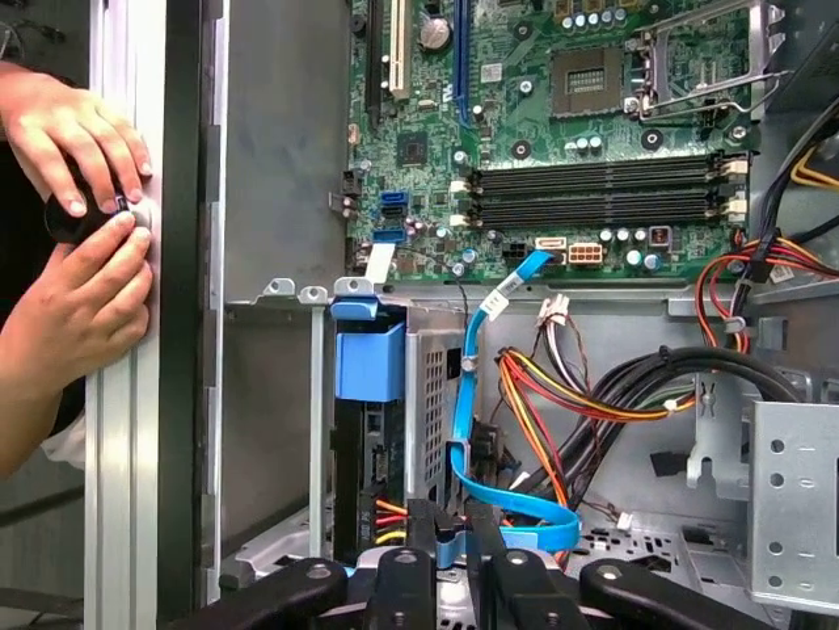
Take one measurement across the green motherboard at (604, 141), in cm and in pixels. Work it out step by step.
Actual size ≈ 24.7 cm
Edges: (349, 141), (757, 141)
Apparent size = 757 − 349 = 408 px
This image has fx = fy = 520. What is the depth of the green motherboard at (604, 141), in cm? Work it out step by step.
Distance = focal length × actual size ÷ apparent size = 520 × 24.7 ÷ 408 = 31.5 cm
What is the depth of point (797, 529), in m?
0.151
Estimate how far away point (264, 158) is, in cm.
28.2
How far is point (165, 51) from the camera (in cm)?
21.4
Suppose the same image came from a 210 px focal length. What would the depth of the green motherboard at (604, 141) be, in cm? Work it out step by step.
Distance = focal length × actual size ÷ apparent size = 210 × 24.7 ÷ 408 = 12.7 cm
